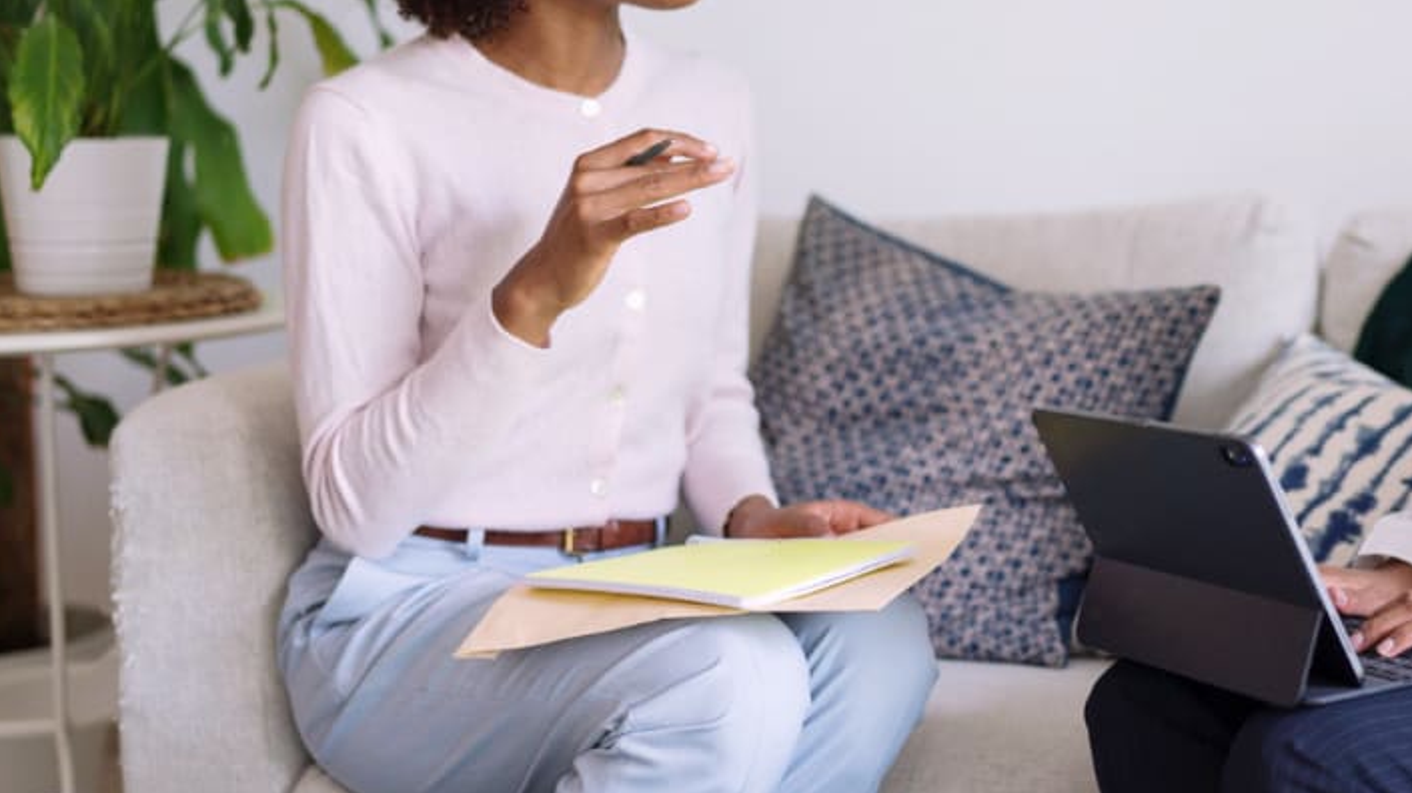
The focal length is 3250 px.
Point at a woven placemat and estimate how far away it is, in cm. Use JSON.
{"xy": [25, 307], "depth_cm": 247.8}
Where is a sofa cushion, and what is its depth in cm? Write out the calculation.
Position in the image: (1126, 261)
Endpoints: (758, 237), (1376, 285)
Span in pixels = √((1376 − 758)² + (285 − 237)²) = 620 px
Real span ≈ 49.3 cm
Distance from the camera = focal length × real span / span in pixels = 3250 × 49.3 / 620 = 258.4 cm
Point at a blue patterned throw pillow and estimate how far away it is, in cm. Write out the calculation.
Position in the image: (956, 411)
Endpoints: (798, 261), (1086, 541)
Span in pixels = √((1086 − 798)² + (541 − 261)²) = 402 px
Real span ≈ 30.8 cm
Distance from the camera = focal length × real span / span in pixels = 3250 × 30.8 / 402 = 249.0 cm
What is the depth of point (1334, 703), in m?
1.884
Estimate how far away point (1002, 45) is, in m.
2.821
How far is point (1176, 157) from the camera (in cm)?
279.7
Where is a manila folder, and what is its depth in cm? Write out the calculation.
Position in the image: (629, 611)
Endpoints: (457, 649), (970, 529)
Span in pixels = √((970 − 457)² + (649 − 529)²) = 527 px
Real span ≈ 32.6 cm
Distance from the camera = focal length × real span / span in pixels = 3250 × 32.6 / 527 = 201.0 cm
